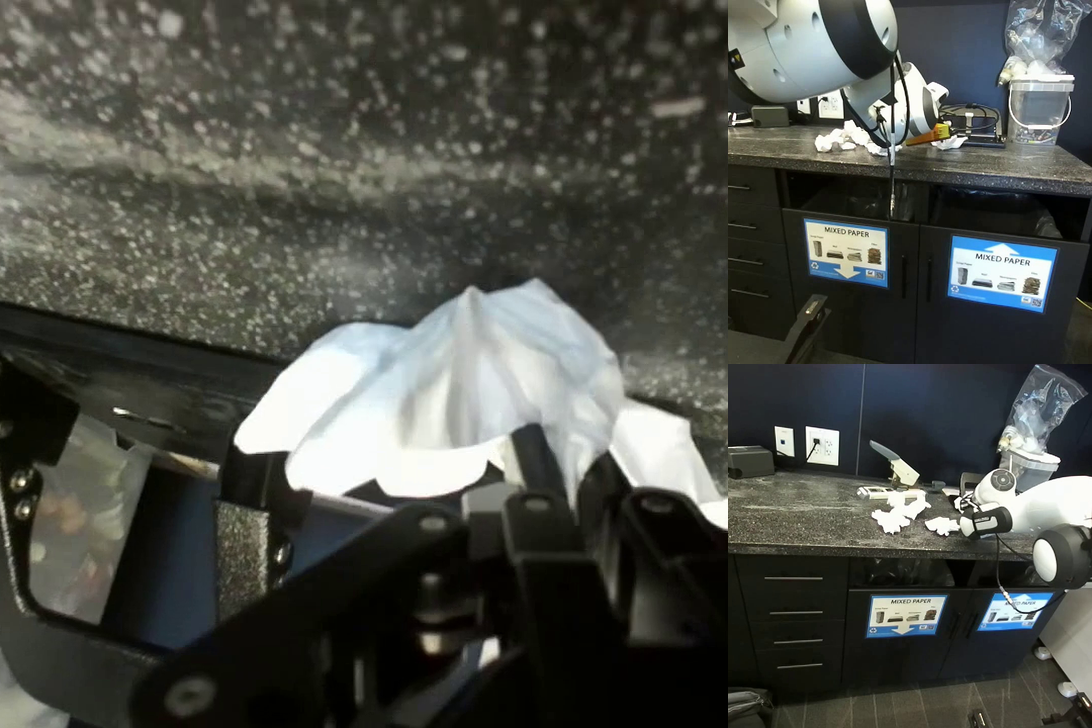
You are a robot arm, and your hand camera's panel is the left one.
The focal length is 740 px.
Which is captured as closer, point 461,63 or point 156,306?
point 461,63

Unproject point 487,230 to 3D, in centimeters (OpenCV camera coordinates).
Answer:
(2.3, -2.5, 13.7)

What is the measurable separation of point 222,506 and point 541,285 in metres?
0.142

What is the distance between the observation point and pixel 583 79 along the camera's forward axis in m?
0.096

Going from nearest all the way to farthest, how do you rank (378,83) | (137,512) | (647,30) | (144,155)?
(647,30) → (378,83) → (144,155) → (137,512)

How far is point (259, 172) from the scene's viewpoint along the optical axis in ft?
0.470

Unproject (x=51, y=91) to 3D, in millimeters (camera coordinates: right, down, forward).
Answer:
(-56, -49, 139)

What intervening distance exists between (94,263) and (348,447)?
0.095 meters

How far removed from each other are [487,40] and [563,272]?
5.8 cm

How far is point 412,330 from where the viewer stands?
181mm

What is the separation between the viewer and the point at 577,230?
12.8cm

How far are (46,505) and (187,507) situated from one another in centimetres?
14.0

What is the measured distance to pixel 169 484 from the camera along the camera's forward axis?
0.566 m

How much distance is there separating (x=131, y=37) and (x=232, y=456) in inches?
6.00

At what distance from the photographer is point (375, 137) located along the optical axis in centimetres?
12.1

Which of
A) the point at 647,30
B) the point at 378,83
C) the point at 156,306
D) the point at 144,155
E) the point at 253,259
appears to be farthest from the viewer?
the point at 156,306

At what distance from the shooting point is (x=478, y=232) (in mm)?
139

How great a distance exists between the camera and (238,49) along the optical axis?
0.370ft

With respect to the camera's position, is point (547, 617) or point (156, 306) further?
point (156, 306)

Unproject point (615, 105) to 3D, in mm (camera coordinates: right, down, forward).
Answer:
(34, -35, 99)

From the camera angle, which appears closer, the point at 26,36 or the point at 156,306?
the point at 26,36

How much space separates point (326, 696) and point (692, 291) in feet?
0.316

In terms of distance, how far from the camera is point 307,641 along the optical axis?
92 millimetres
